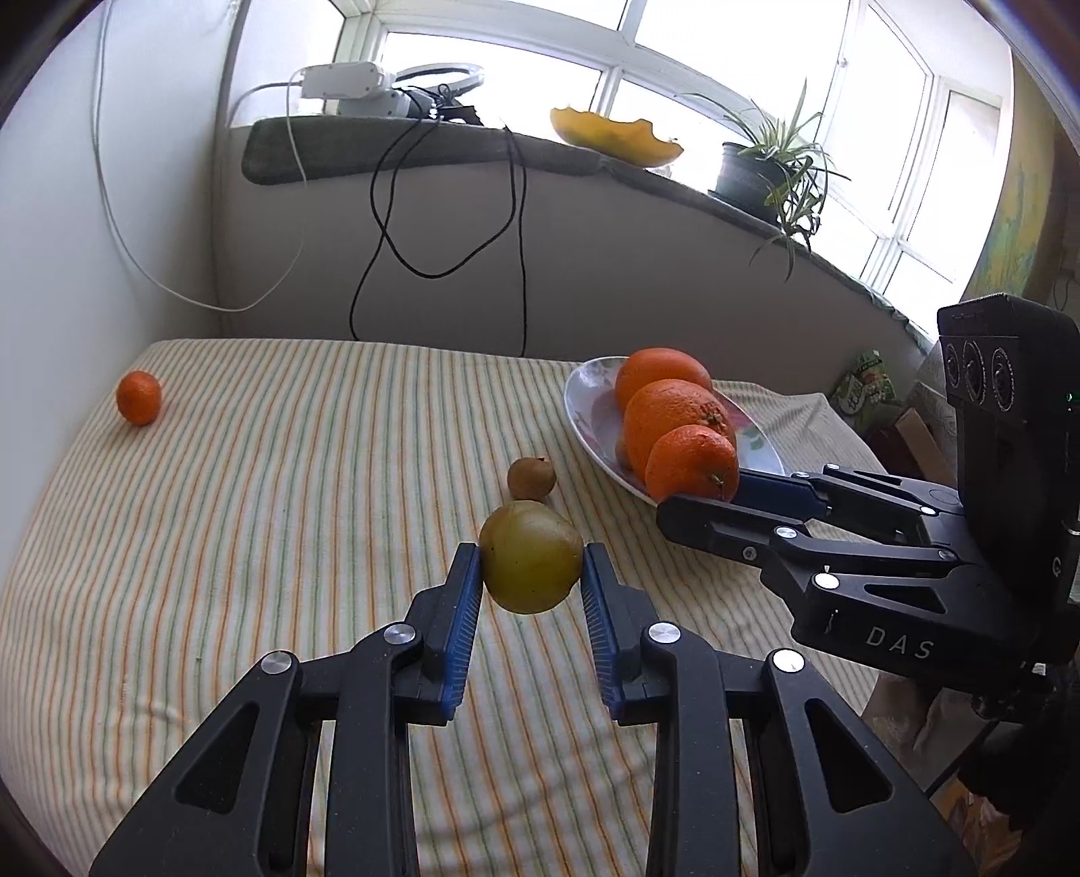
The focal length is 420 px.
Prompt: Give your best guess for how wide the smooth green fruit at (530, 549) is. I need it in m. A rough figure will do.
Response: roughly 0.03 m

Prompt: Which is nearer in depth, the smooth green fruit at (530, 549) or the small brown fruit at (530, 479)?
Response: the smooth green fruit

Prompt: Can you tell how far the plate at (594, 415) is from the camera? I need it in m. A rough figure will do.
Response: roughly 0.29 m

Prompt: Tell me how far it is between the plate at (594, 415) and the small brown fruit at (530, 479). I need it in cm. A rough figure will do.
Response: roughly 8 cm

